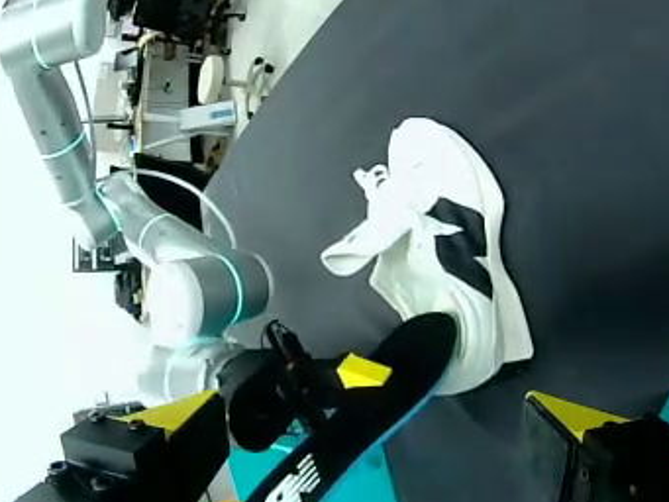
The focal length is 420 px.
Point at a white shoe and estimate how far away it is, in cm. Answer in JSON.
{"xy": [428, 232], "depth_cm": 36.5}
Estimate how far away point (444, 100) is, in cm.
46.0
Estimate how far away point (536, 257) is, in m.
0.38
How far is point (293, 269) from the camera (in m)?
0.74
